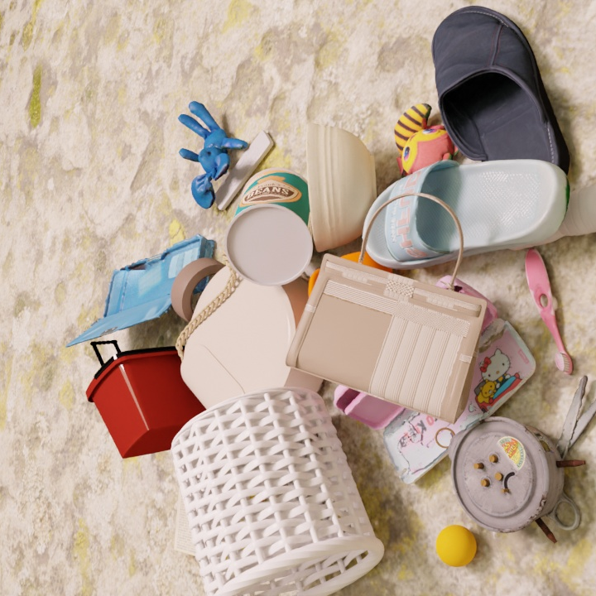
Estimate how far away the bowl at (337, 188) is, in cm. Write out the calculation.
Edges: (321, 124), (325, 251)
Real size parallel to the image plane ≈ 14.9 cm
Apparent size = sqrt((325 - 321)^2 + (251 - 124)^2) = 127 px
Focal length ≈ 760 px
Distance = focal length * real size / apparent size = 760 * 14.9 / 127 = 89.2 cm
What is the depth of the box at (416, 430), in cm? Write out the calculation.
Edges: (384, 445), (514, 328)
Real size parallel to the image plane ≈ 18.1 cm
Apparent size = sqrt((514 - 384)^2 + (445 - 328)^2) = 175 px
Distance = focal length * real size / apparent size = 760 * 18.1 / 175 = 78.6 cm
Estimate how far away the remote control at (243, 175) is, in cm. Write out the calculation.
Edges: (269, 133), (216, 205)
Real size parallel to the image plane ≈ 12.9 cm
Apparent size = sqrt((269 - 216)^2 + (205 - 133)^2) = 89 px
Distance = focal length * real size / apparent size = 760 * 12.9 / 89 = 110.2 cm
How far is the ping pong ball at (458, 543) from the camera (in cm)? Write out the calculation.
Edges: (456, 524), (456, 567)
Real size parallel to the image plane ≈ 4.2 cm
Apparent size = 567 - 524 = 43 px
Distance = focal length * real size / apparent size = 760 * 4.2 / 43 = 74.2 cm
